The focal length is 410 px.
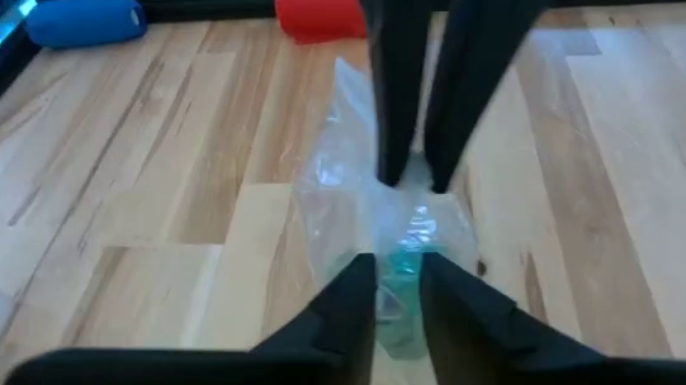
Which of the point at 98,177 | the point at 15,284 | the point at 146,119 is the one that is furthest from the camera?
the point at 146,119

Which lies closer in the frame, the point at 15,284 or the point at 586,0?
the point at 15,284

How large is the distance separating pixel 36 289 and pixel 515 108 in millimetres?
377

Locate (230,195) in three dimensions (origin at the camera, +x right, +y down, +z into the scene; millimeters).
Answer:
(-84, 3, 308)

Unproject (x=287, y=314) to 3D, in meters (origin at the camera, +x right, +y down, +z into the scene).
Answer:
(-0.034, 0.074, 0.248)

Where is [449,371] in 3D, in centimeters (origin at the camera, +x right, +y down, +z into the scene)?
(2.1, 3.5, 7.9)

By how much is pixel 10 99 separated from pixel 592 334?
1.756 ft

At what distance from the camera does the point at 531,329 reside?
2.50 inches

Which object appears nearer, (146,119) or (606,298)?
(606,298)

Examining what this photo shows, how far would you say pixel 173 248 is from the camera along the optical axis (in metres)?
0.28

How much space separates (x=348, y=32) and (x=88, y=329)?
33.2cm

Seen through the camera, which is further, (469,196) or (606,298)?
(469,196)

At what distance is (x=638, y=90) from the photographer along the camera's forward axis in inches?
13.00

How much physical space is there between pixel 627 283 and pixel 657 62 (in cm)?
22.4

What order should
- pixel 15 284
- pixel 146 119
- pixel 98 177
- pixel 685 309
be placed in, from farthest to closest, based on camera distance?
pixel 146 119 > pixel 98 177 > pixel 15 284 > pixel 685 309

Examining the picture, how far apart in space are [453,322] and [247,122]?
310 millimetres

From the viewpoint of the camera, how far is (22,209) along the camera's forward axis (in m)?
0.32

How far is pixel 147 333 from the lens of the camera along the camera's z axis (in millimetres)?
249

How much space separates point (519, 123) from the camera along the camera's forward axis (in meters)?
0.32

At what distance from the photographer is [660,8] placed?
39.3 centimetres

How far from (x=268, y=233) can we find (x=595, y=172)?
0.770 ft

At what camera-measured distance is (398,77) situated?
9.5 cm

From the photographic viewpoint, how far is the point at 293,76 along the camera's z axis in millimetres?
388
